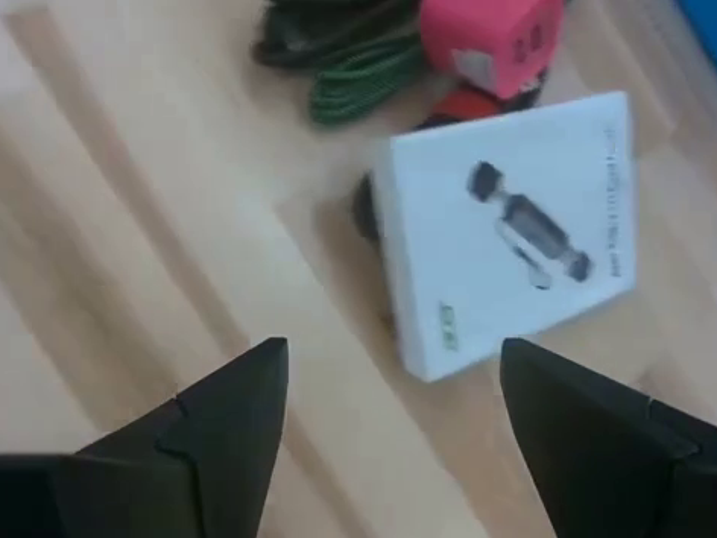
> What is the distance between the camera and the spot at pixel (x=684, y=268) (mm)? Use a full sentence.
Seen from the camera, the spot at pixel (x=684, y=268) lies at a depth of 253 mm.
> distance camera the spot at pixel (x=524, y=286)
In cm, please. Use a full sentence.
From the lens, the spot at pixel (x=524, y=286) is about 18.6 cm away.
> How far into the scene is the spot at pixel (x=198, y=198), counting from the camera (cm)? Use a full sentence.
Relative to the camera, the spot at pixel (x=198, y=198) sits at a depth of 17.4 cm.
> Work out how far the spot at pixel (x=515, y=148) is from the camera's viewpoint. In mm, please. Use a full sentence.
In this image, the depth of the spot at pixel (x=515, y=148) is roughly 176 mm.
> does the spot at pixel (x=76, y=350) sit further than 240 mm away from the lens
No
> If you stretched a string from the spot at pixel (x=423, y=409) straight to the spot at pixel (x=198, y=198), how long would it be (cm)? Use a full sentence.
The direct distance between the spot at pixel (x=423, y=409) and the spot at pixel (x=198, y=198) works out to 11.4 cm.
